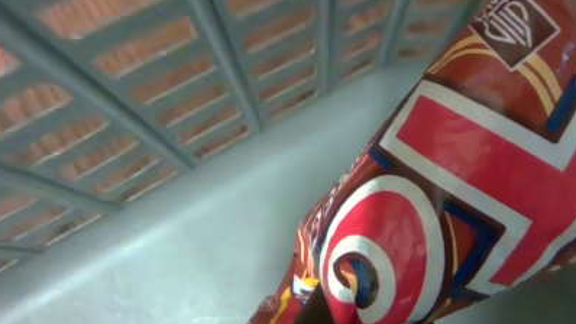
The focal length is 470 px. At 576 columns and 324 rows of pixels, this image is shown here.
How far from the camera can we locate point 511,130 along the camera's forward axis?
7.4 cm

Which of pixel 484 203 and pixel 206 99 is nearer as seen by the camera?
pixel 484 203

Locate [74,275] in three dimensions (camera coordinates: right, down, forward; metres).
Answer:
(-0.094, 0.050, 0.228)

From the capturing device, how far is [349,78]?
0.22 meters

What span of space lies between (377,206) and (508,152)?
24 mm

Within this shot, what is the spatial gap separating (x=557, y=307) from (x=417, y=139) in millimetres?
194

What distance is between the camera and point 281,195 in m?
0.23

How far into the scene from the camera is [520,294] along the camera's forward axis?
220 millimetres

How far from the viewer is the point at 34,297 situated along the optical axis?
227 mm

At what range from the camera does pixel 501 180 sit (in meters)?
0.07

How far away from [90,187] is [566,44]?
0.17 m

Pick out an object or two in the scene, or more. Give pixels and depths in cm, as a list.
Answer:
- red packet (497, 180): 7.4 cm
- grey basket (106, 49): 11.8 cm

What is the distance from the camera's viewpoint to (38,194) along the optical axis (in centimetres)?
16.9

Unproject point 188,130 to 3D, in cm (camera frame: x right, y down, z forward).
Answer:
(-3.6, -1.2, 18.2)

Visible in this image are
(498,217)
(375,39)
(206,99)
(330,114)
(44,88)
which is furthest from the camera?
(330,114)

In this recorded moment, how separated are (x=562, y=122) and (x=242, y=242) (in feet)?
0.57

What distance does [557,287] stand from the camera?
0.22 m

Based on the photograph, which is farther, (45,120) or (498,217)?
(45,120)
